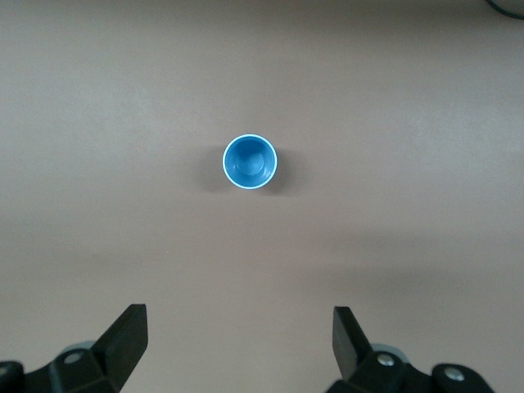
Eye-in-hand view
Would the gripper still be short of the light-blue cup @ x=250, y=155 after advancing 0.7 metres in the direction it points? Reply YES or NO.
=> NO
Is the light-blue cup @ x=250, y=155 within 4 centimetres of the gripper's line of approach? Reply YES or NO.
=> NO
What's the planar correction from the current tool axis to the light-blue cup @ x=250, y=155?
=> 0.010 metres left, then 0.087 metres up
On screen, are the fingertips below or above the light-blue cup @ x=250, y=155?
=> below
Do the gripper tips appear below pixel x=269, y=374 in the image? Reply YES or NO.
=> NO
